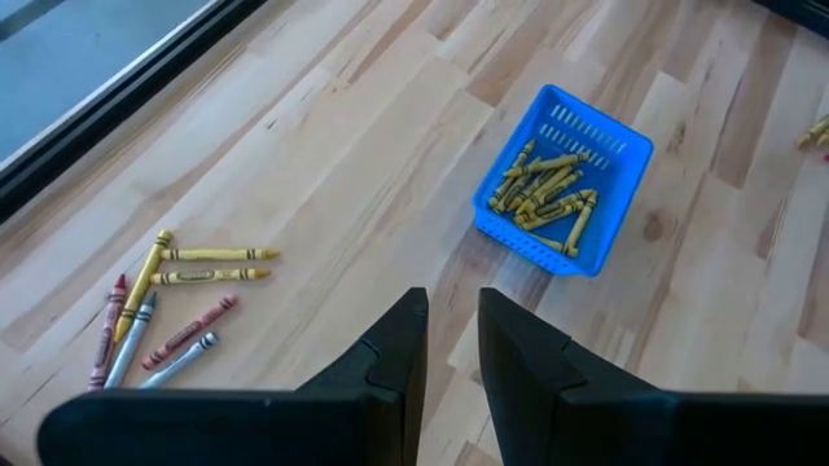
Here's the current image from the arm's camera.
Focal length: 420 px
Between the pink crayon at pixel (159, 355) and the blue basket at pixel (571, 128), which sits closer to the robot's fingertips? The pink crayon.
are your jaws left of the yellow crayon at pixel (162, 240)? No.
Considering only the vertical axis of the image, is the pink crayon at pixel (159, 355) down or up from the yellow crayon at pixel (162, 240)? Down.
